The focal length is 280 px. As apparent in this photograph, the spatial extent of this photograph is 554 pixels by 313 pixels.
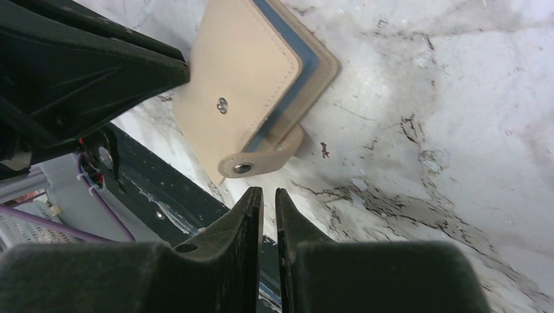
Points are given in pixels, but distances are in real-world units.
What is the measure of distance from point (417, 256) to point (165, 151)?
263mm

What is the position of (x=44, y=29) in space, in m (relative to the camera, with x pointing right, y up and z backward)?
(-0.100, 0.055, -0.119)

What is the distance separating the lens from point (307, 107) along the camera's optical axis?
14.4cm

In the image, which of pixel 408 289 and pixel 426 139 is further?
pixel 426 139

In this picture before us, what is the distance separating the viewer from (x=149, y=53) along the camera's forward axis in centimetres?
15.2

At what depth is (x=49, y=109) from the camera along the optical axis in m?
0.143

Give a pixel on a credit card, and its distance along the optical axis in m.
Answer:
(311, 65), 0.129 m

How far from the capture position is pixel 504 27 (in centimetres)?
9.5

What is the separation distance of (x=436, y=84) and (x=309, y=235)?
0.266 ft

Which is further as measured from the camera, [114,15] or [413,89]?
[114,15]

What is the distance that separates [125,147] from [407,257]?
341mm

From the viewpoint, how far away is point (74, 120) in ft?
0.510

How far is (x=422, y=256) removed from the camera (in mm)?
32

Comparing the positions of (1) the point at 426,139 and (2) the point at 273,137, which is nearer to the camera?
(1) the point at 426,139

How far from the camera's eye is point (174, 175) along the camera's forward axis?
0.894 ft

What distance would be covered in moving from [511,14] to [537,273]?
0.339ft

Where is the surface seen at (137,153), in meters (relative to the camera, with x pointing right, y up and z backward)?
(-0.152, 0.005, -0.304)

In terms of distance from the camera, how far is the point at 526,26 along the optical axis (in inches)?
3.59
